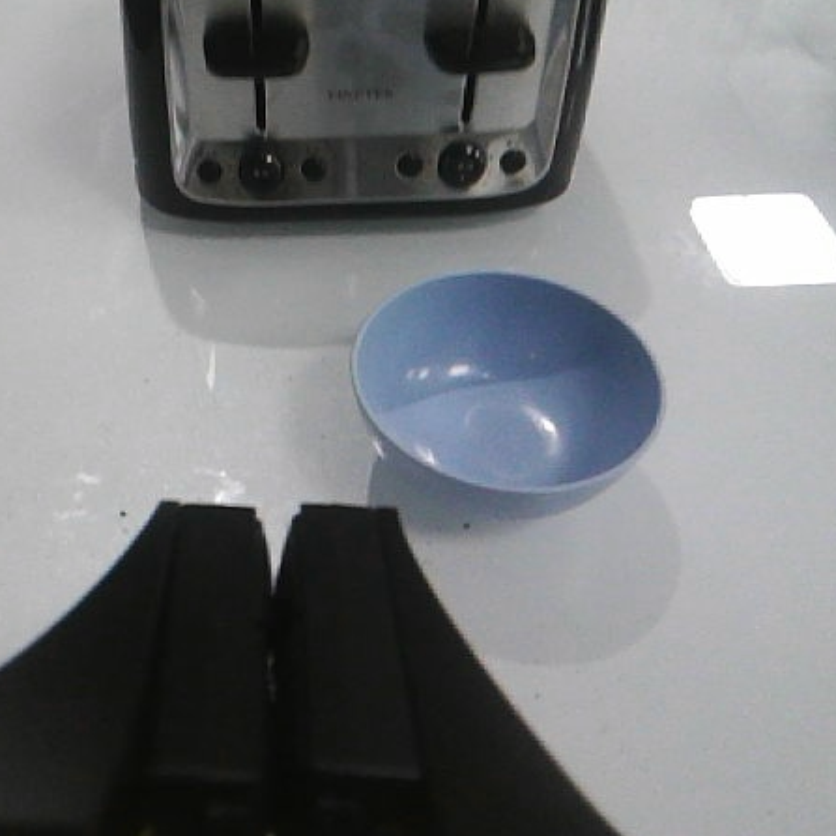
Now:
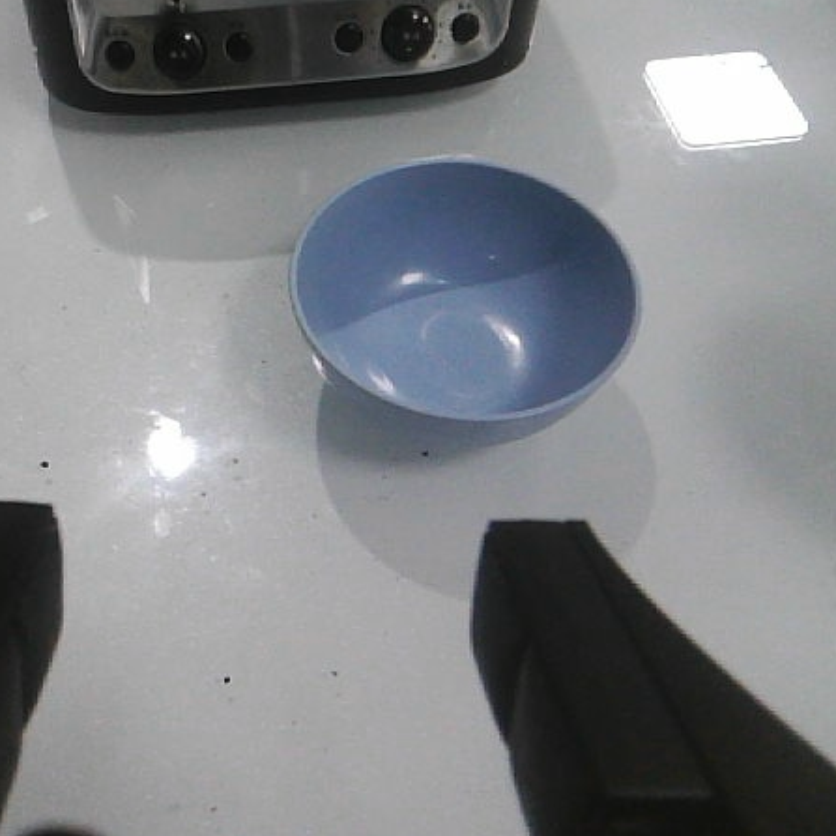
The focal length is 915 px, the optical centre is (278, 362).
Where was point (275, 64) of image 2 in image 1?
[344, 185]
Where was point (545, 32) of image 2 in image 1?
[586, 169]
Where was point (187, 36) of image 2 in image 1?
[269, 159]
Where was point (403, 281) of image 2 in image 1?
[450, 373]
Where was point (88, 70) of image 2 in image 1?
[181, 183]
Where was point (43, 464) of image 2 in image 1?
[122, 514]
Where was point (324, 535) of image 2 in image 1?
hidden
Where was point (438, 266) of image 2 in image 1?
[483, 362]
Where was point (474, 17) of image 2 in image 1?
[521, 153]
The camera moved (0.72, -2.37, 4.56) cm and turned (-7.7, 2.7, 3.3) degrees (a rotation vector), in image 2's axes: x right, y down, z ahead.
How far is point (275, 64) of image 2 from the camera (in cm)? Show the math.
In image 1: (344, 185)
Lens distortion: small
With the camera's turn undone = (344, 185) rotated by (7.7, -2.7, -3.3) degrees = (288, 51)
Shift in x = 288 − 275 = 13 px
Pixels from centre = 288 − 278 = 10 px
Depth = (focal length × move right − pixels from centre × move ahead) / shift = (915 × 0.72 − 10 × 4.56) / 13 = (658.8 − 45.6) / 13 = 613.2 / 13 = 47.2 cm
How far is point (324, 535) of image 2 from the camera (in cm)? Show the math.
In image 1: hidden, so can't triangulate
Depth by eye ≈ 35.6 cm
